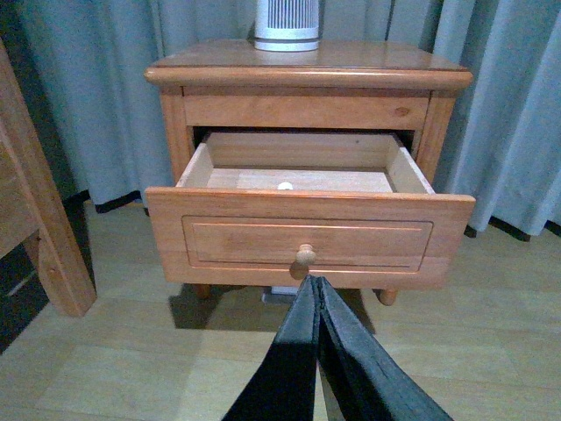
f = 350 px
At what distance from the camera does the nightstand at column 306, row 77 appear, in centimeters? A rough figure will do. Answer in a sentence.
The distance from the camera to the nightstand at column 306, row 77 is 50 centimetres.

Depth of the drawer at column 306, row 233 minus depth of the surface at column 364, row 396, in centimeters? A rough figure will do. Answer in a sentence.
The distance from the camera to the drawer at column 306, row 233 exceeds that to the surface at column 364, row 396 by 36 centimetres.

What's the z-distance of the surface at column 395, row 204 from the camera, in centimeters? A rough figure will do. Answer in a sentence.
In camera coordinates, the surface at column 395, row 204 has a depth of 40 centimetres.

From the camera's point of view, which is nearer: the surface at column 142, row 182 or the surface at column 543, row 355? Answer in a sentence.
In the depth comparison of the surface at column 142, row 182 and the surface at column 543, row 355, the closer one is the surface at column 543, row 355.

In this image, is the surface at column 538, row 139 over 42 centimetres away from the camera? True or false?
True

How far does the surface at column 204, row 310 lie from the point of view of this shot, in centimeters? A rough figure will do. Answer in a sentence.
The surface at column 204, row 310 sits 76 centimetres from the camera.

